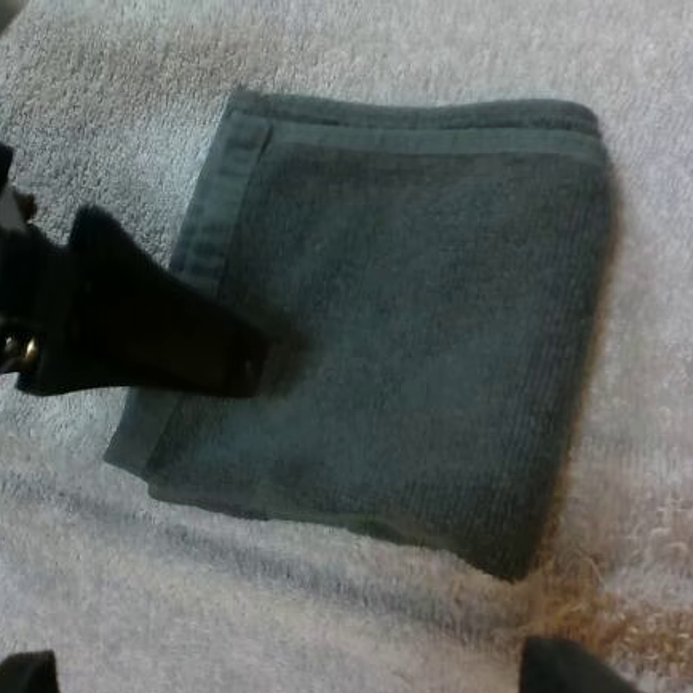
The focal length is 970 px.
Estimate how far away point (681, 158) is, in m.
0.322
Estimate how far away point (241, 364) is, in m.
0.338
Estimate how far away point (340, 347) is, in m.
0.350
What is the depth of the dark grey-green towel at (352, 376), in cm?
35.1
